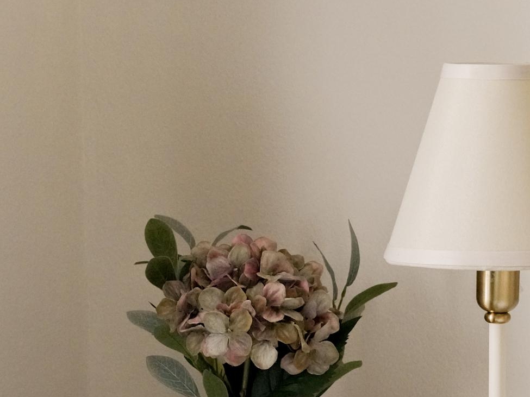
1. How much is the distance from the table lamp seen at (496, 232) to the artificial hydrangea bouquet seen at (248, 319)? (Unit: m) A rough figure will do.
About 0.3 meters.
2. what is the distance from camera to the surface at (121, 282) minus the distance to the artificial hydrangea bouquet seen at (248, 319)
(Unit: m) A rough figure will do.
Roughly 0.4 meters.
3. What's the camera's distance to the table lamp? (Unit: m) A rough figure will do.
I'd say 1.7 meters.
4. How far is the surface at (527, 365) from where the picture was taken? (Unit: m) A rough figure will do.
That's 2.0 meters.
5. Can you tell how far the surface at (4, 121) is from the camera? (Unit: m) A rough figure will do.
Somewhere near 2.1 meters.
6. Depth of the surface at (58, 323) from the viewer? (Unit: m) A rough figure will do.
Roughly 2.2 meters.
